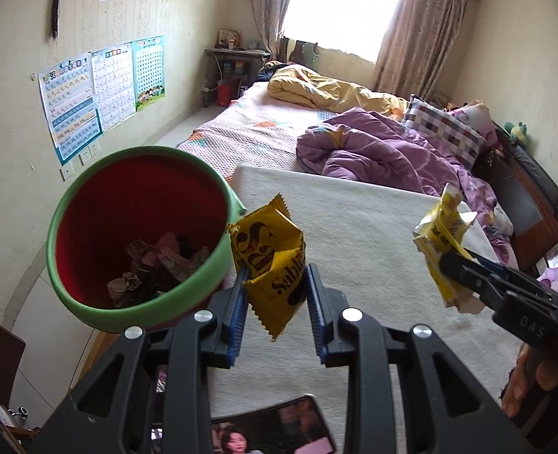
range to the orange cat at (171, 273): Can't see any orange cat
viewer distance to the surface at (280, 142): 111.7 cm
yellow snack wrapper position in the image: (271, 263)
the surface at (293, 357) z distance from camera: 19.9 cm
